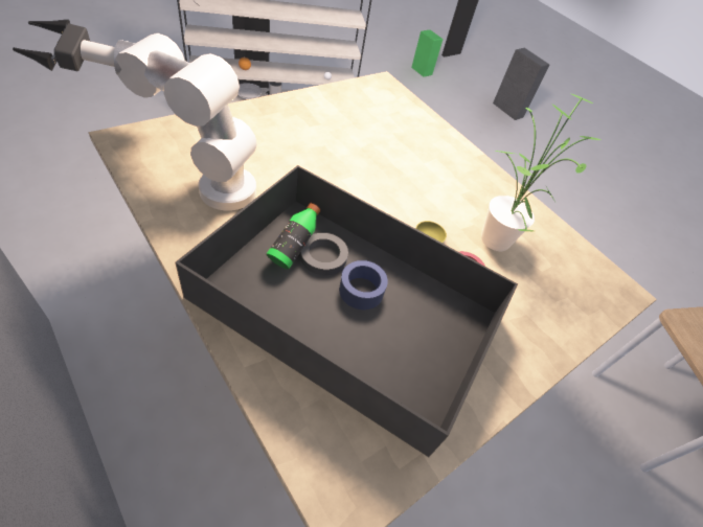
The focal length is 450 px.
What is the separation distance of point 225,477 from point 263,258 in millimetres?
793

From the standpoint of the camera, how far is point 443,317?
3.432ft

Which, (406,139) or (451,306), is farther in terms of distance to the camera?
(406,139)

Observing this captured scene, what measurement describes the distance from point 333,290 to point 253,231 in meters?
0.242

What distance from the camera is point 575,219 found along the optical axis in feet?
8.235

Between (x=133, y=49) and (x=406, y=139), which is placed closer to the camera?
(x=133, y=49)

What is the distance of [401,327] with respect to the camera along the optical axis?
1011 millimetres

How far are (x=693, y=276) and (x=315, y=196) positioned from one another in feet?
7.491

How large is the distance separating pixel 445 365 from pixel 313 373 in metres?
0.289

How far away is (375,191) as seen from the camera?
1294 mm

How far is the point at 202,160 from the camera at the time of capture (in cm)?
106.6

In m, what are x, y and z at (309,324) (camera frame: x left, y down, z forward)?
(0.091, 0.132, 0.983)

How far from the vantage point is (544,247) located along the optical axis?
4.112ft

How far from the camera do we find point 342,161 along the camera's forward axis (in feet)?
4.456

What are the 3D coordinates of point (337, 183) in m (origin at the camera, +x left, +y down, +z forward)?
(0.039, -0.229, 1.292)

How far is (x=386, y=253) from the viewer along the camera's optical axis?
114.6cm

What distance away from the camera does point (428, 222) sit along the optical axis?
3.978 ft

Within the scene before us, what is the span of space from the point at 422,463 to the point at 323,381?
9.37 inches

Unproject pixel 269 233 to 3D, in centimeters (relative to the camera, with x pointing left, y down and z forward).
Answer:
(20.3, -7.4, 113.1)

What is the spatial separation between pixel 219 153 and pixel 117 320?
3.313ft
